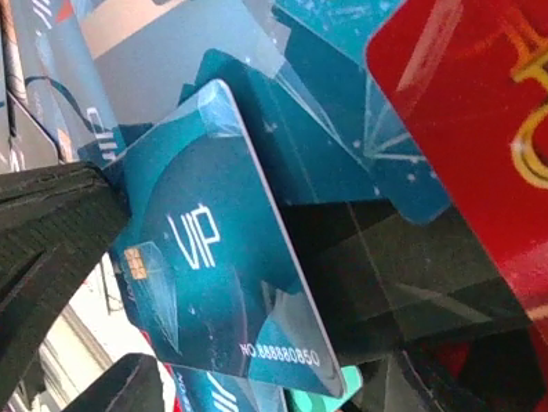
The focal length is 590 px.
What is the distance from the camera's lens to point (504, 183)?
0.062 meters

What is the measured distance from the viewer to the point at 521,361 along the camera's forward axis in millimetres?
77

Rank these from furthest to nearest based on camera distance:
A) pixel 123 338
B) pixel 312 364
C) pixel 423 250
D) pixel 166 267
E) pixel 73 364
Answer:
pixel 73 364 > pixel 123 338 > pixel 166 267 > pixel 312 364 > pixel 423 250

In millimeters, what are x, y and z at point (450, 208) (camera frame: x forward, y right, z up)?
(73, 22, 0)

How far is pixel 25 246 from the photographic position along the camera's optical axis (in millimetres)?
131

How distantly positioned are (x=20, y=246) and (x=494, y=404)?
100mm

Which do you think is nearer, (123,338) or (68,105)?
(68,105)

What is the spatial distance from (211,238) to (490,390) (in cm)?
5.7

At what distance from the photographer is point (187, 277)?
13.1 centimetres

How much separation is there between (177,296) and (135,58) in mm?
55

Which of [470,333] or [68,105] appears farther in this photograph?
[68,105]

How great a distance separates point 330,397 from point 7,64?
153 mm

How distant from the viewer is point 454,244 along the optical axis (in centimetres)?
7.6

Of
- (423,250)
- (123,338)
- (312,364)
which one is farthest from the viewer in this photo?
(123,338)

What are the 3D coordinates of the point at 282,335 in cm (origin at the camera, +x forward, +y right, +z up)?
(10.9, 0.1, -2.3)

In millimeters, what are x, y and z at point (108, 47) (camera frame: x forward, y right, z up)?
(125, -36, 34)

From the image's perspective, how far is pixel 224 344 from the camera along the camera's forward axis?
0.127 metres

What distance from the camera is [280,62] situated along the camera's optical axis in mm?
84

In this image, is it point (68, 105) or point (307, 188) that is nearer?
point (307, 188)

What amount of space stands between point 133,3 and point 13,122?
0.113 metres

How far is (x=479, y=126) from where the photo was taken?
0.061 m

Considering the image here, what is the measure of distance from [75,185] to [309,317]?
0.230 ft

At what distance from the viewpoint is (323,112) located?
3.19 inches
